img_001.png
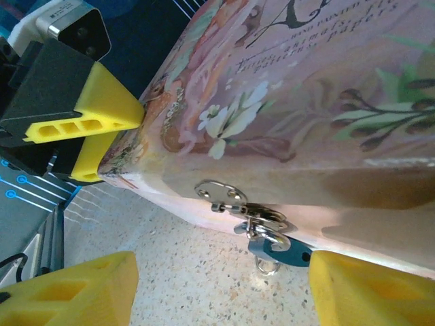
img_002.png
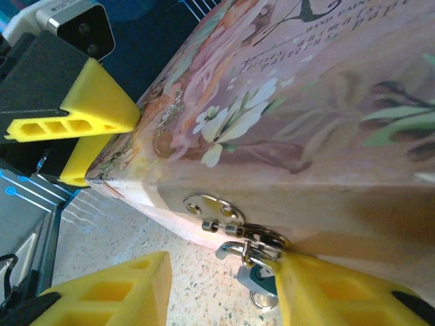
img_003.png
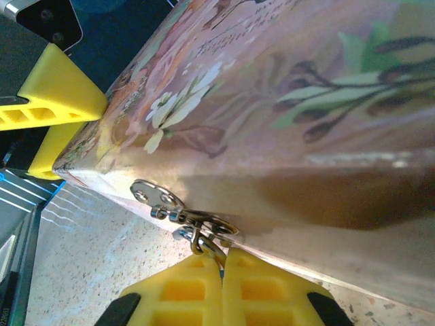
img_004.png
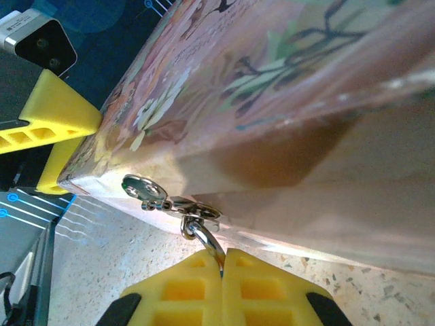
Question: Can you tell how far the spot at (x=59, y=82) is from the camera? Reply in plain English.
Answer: The camera is 14.8 cm from the spot at (x=59, y=82).

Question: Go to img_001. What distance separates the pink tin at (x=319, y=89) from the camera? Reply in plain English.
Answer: Its depth is about 6.7 cm.

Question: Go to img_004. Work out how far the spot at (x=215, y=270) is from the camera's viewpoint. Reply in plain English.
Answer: It's roughly 7.5 cm from the lens.

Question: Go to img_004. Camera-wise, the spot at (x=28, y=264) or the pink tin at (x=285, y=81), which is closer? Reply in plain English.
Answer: The pink tin at (x=285, y=81), I think.

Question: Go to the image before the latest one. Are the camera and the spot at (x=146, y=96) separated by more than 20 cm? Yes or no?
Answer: no

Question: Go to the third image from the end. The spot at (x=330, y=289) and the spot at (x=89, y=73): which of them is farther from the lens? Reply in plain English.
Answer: I think the spot at (x=89, y=73).

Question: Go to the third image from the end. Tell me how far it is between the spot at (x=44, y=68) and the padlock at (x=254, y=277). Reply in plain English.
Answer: It comes to 13.7 cm.

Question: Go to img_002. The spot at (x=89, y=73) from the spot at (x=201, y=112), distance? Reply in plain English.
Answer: It comes to 7.4 cm.

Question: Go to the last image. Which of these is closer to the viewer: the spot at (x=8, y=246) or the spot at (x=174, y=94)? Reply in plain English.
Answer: The spot at (x=174, y=94) is nearer.

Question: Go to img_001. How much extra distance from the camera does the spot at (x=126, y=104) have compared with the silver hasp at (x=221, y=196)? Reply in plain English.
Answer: by 6.3 cm

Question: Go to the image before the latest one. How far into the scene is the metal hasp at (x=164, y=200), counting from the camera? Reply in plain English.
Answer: Looks like 7.6 cm.

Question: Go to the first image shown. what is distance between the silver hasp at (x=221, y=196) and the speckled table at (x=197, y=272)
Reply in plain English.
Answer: About 11.2 cm.

